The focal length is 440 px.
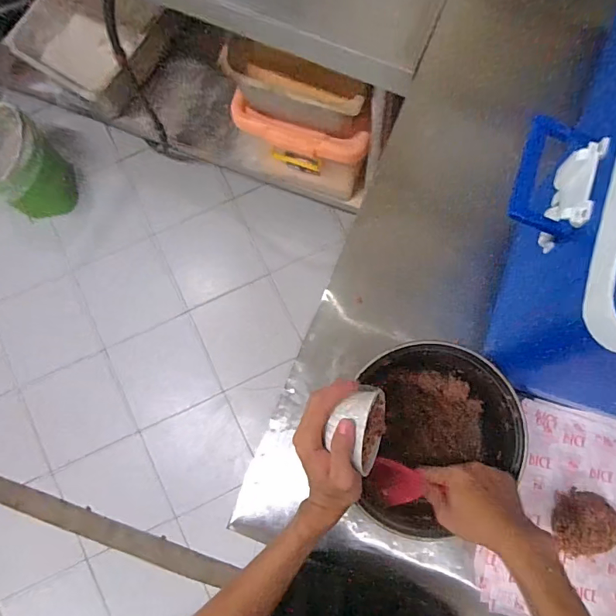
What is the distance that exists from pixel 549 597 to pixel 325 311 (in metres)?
0.467

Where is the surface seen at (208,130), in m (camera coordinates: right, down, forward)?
(-0.315, -0.555, 1.564)

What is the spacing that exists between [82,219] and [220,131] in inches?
22.52

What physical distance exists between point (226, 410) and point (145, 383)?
303 mm

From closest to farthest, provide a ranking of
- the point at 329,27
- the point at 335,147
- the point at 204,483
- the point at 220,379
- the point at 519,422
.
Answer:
1. the point at 519,422
2. the point at 329,27
3. the point at 335,147
4. the point at 204,483
5. the point at 220,379

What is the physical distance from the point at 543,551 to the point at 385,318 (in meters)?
0.405

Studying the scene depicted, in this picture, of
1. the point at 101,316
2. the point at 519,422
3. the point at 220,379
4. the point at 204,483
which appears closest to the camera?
the point at 519,422

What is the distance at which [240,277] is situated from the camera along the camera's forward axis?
166.5 centimetres

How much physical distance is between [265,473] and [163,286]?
48.27 inches

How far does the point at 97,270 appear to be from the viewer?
168.2 cm

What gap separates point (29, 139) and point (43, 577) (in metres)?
1.375

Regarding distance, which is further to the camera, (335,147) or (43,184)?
(43,184)

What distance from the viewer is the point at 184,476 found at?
1382 millimetres

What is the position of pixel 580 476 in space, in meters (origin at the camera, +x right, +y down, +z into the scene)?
(0.409, 0.252, 0.602)

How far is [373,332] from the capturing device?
27.61 inches

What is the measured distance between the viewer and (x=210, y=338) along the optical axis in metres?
1.525

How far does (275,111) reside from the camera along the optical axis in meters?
1.175

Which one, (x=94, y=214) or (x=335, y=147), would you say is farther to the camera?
(x=94, y=214)

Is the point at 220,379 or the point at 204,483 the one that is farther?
the point at 220,379

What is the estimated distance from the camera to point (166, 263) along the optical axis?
1.701m

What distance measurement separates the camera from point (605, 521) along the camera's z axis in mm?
539

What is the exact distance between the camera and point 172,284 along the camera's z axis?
5.621 ft

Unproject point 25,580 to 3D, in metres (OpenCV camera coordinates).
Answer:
(-0.904, 0.880, 1.365)
